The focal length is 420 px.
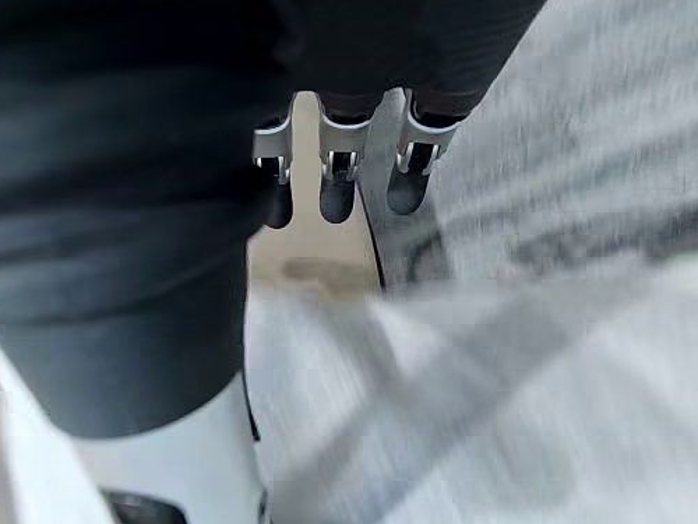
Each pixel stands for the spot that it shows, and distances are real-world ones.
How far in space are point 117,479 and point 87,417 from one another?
0.048ft

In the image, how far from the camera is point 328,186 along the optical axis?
0.174m

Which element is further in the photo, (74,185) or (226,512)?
(226,512)

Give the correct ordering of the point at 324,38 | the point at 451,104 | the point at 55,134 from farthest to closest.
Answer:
the point at 451,104 → the point at 324,38 → the point at 55,134

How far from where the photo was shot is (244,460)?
0.278 feet

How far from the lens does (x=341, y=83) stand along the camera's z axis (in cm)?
8.5

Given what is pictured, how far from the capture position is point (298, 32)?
0.199 ft

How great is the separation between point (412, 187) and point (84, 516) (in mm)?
155

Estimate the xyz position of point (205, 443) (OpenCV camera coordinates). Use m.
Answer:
(-0.026, 0.033, 0.076)

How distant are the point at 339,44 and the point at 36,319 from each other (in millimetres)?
64

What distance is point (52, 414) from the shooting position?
2.43 inches

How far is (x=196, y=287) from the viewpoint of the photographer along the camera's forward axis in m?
0.063

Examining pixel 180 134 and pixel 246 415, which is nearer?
pixel 180 134

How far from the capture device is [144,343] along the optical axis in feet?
0.200

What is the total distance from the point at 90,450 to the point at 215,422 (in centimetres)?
2.1

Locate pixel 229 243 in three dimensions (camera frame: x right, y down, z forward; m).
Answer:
(-0.018, -0.003, 0.063)

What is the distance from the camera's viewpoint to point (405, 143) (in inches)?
6.25

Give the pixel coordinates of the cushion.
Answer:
[540,389]
